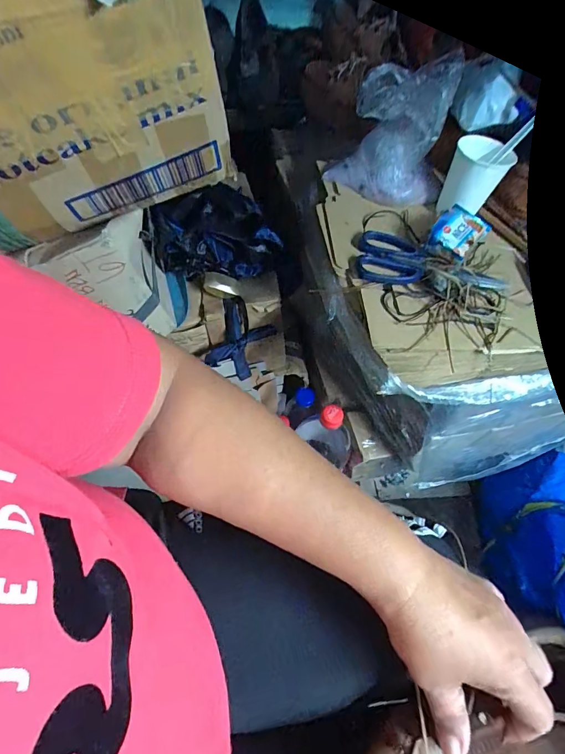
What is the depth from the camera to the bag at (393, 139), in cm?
50.4
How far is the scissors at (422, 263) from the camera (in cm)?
47.1
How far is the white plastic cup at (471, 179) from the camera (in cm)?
51.0
